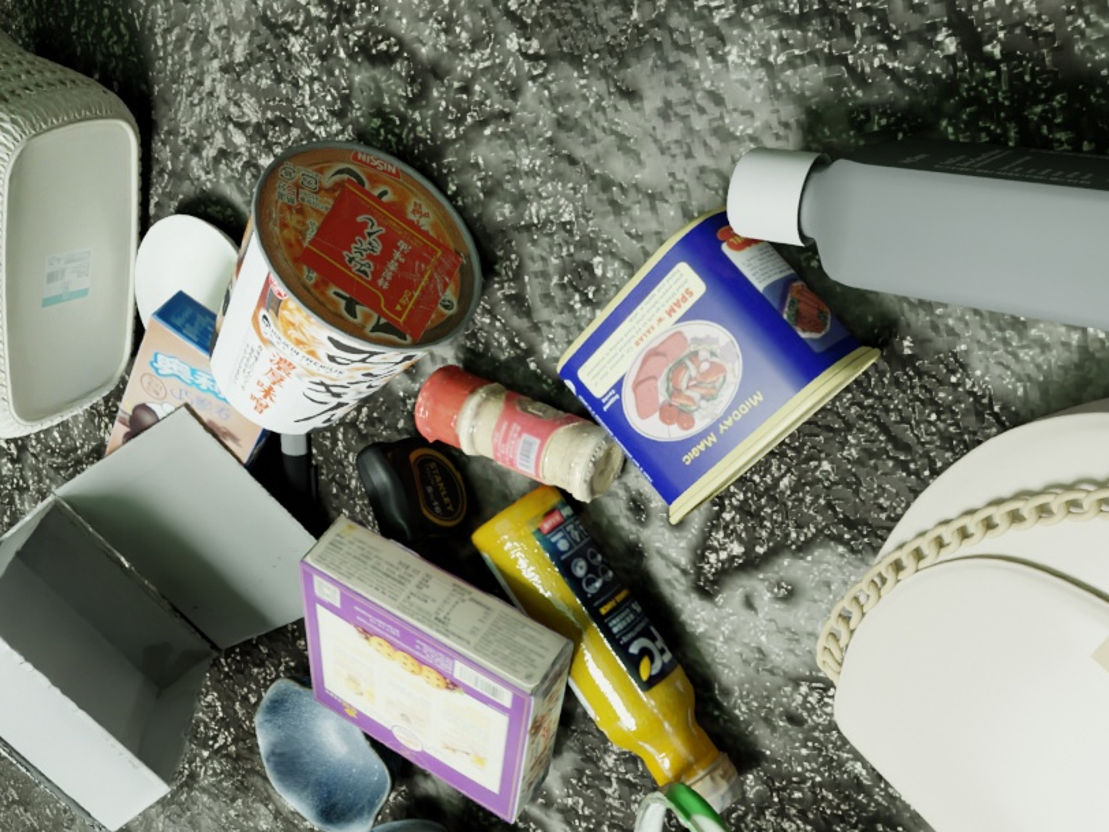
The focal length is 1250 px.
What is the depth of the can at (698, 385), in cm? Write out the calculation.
Edge pixels: (610, 434), (800, 275)
True span ≈ 11.1 cm
Span in pixels = √((800 - 610)² + (434 - 275)²) = 248 px
Depth = focal length × true span / span in pixels = 1250 × 11.1 / 248 = 55.9 cm
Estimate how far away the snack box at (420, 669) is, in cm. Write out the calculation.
Edge pixels: (301, 586), (554, 738)
True span ≈ 16.1 cm
Span in pixels = √((554 - 301)² + (738 - 586)²) = 295 px
Depth = focal length × true span / span in pixels = 1250 × 16.1 / 295 = 68.2 cm
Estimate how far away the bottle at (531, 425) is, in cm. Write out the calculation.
Edge pixels: (418, 391), (619, 473)
True span ≈ 11.2 cm
Span in pixels = √((619 - 418)² + (473 - 391)²) = 217 px
Depth = focal length × true span / span in pixels = 1250 × 11.2 / 217 = 64.5 cm
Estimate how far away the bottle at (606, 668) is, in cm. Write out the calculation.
Edge pixels: (509, 504), (718, 810)
True span ≈ 19.3 cm
Span in pixels = √((718 - 509)² + (810 - 504)²) = 371 px
Depth = focal length × true span / span in pixels = 1250 × 19.3 / 371 = 65.0 cm
